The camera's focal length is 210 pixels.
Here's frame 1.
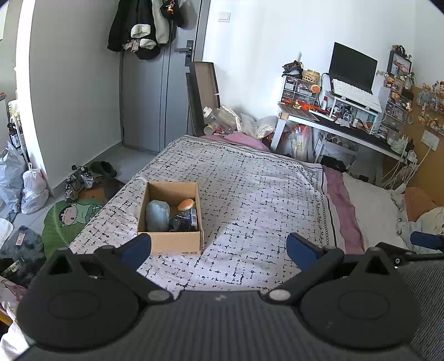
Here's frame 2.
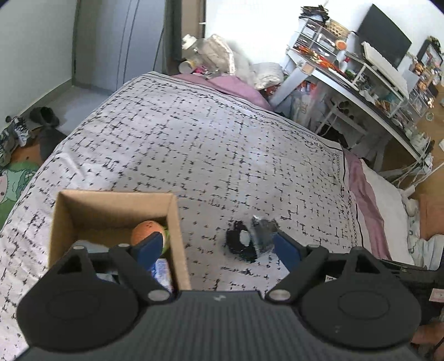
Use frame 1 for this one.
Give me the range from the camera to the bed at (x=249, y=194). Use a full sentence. Relative to the camera, the bed at (x=249, y=194) sits at a depth of 29.1 inches.
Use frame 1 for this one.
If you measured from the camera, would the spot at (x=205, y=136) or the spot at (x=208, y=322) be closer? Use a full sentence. Depth-wise, of the spot at (x=205, y=136) and the spot at (x=208, y=322), the nearer is the spot at (x=208, y=322).
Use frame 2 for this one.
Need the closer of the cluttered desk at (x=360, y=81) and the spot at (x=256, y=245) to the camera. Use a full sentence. The nearer to the camera, of the cluttered desk at (x=360, y=81) and the spot at (x=256, y=245), is the spot at (x=256, y=245).
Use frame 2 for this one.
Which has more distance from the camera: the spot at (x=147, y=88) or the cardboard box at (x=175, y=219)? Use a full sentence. Comparing the spot at (x=147, y=88) and the cardboard box at (x=175, y=219), the more distant object is the spot at (x=147, y=88).
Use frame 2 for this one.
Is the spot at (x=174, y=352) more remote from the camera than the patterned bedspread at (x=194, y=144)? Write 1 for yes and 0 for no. 0
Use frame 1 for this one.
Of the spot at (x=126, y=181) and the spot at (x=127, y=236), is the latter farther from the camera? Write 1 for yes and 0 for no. 0
